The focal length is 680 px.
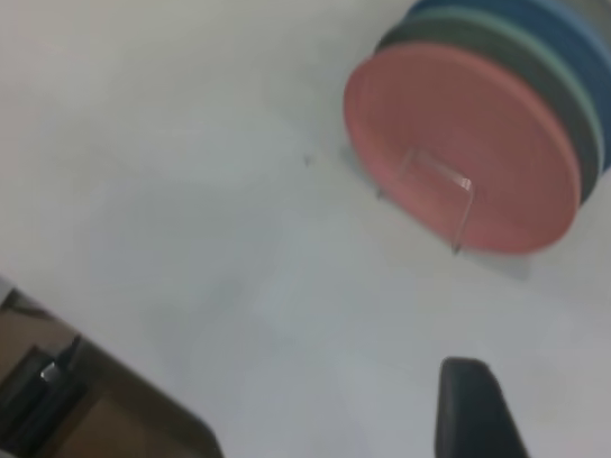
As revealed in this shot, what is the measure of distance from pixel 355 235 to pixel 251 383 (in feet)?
0.516

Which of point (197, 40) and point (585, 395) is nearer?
point (585, 395)

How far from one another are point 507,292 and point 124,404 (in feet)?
3.363

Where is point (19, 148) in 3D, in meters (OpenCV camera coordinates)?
(-0.259, -0.073, 0.623)

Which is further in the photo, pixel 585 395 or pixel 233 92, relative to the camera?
pixel 233 92

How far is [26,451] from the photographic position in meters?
1.308

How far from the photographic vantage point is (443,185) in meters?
0.571

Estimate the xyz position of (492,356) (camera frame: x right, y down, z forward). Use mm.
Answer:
(152, 104, 560)

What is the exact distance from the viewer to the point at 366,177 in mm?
623

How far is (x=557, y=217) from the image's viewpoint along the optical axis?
1.621 ft

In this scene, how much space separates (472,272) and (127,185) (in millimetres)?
313

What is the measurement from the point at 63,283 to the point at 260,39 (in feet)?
0.989

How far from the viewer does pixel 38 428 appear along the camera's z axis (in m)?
1.325

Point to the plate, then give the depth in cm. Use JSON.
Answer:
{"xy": [461, 148], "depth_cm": 51.5}

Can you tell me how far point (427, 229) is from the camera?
604mm

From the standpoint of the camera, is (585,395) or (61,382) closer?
(585,395)

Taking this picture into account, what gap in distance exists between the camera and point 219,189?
614mm

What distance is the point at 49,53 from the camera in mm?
666
